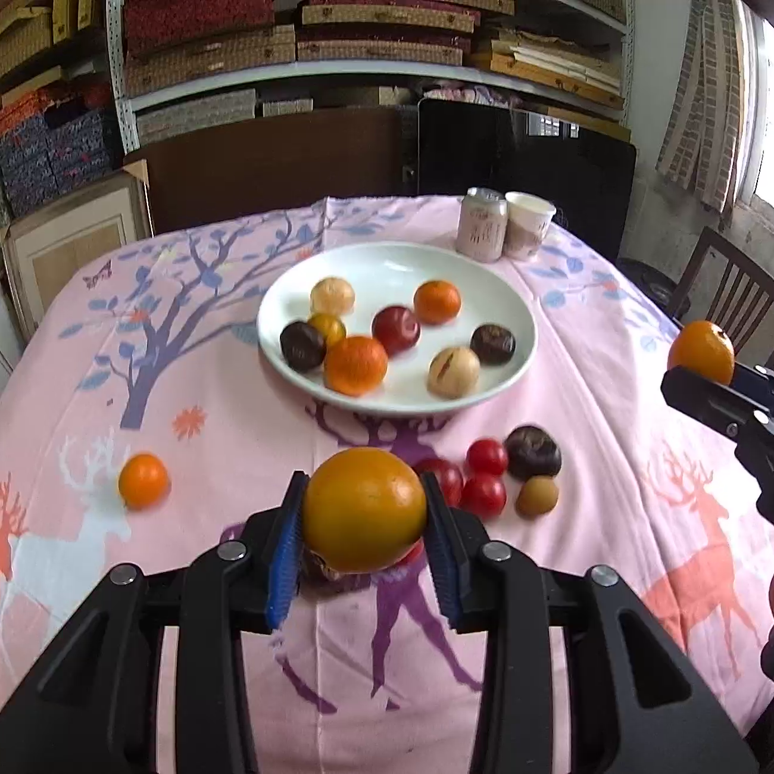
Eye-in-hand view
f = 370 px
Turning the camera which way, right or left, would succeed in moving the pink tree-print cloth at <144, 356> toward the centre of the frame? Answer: Left.
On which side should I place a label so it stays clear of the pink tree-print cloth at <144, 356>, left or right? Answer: Right.
